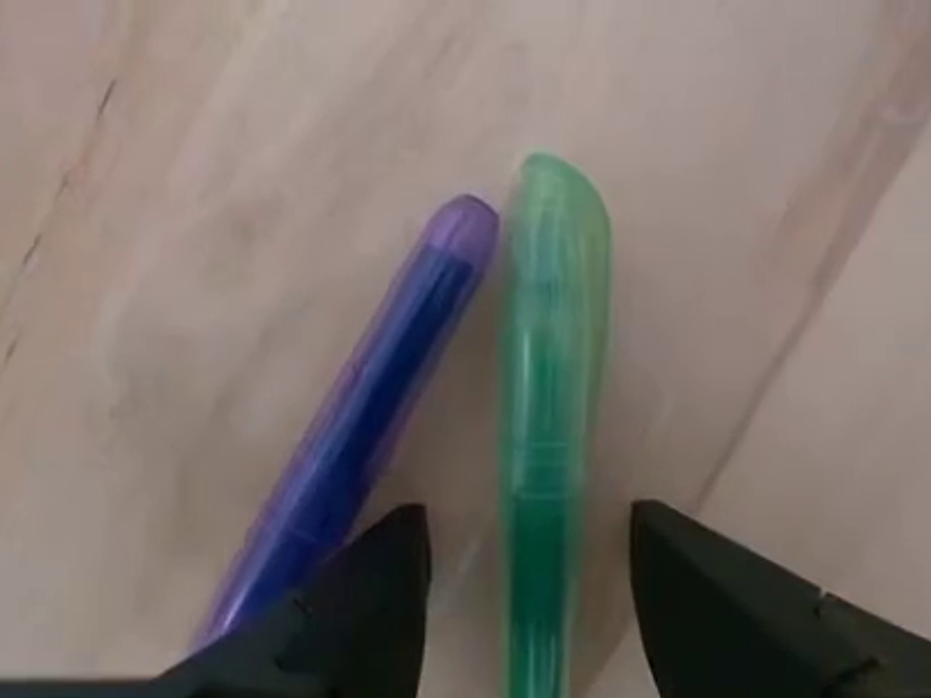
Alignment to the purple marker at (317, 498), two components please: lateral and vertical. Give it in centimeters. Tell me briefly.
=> Move 3.0 centimeters left and 1.1 centimeters up to align with the purple marker at (317, 498).
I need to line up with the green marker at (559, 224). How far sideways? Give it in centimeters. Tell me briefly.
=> Approximately 0.2 centimeters right.
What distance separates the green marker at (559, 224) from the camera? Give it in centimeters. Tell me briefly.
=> I'd say 9.7 centimeters.
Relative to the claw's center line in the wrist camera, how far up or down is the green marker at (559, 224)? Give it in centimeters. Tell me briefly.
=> It's 4.6 centimeters up.
